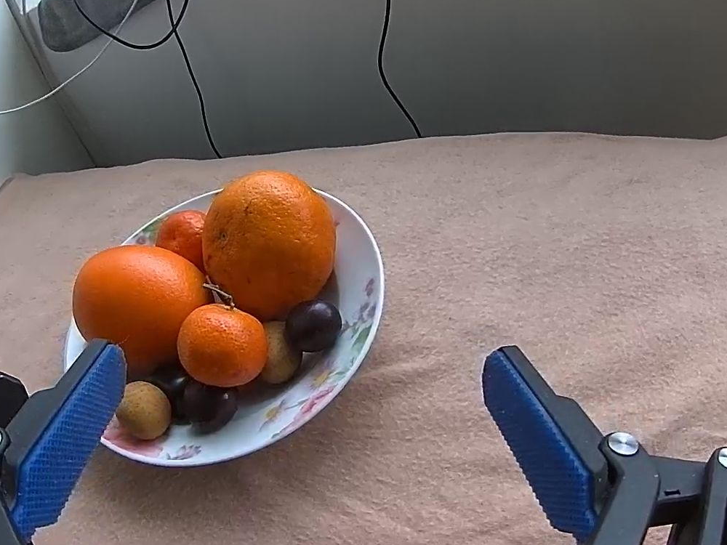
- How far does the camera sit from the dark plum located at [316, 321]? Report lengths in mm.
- 188 millimeters.
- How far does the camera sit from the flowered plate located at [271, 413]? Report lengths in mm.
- 174 millimeters.
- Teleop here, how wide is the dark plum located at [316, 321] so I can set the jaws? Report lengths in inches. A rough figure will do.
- 1 inch.
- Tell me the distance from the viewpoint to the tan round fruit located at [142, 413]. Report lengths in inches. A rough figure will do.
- 7 inches.
